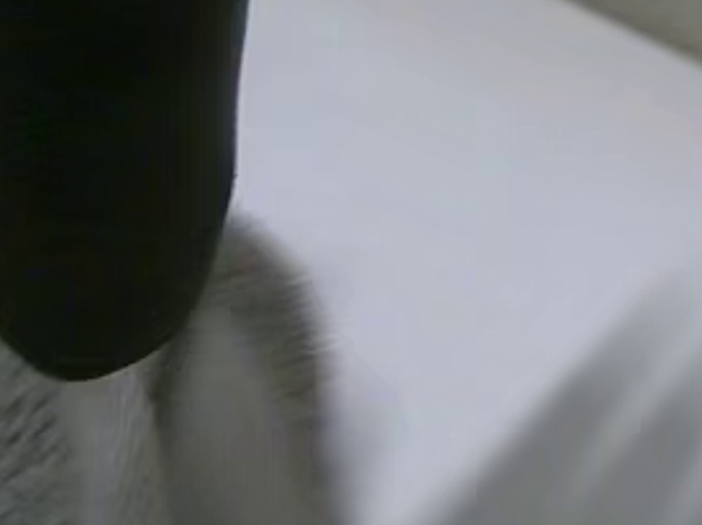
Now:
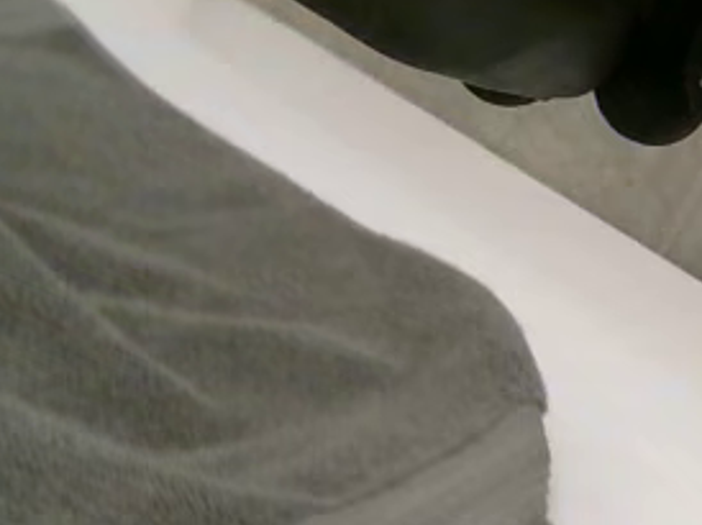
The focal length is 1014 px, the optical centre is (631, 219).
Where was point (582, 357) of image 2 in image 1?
[353, 84]
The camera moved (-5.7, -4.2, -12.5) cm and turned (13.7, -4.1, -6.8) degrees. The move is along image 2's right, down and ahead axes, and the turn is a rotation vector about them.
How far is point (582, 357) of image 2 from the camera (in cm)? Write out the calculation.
Same point in image 1: (353, 84)
Lens distortion: small
With the camera's turn undone = (353, 84) rotated by (-13.7, 4.1, 6.8) degrees = (435, 300)
Parallax in x = 435 - 582 = -147 px
Pixels from centre = 435 - 631 = -196 px
Depth = (focal length * move right - pixels from centre * move ahead) / parallax = (1014 * (-5.7) - (-196) * (-12.5)) / (-147) = (-5779.8 - 2450) / (-147) = -8229.8 / (-147) = 56.0 cm
